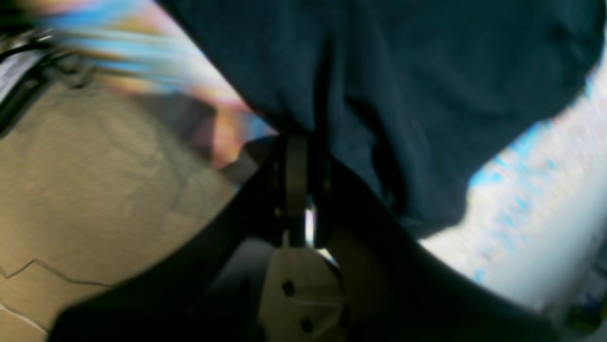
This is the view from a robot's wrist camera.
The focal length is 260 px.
Operator: how far away is the point at column 603, row 129 from the camera in this shot
In mm, please. Just the number.
Robot: 280
Operator: How far does the point at column 570, row 177 lie from the point of view of this shot in mm? Just the number.
Robot: 300
Operator: how much further back is the point at column 581, row 164 compared to the point at column 471, row 187
In mm, please. Just the number.
Robot: 103
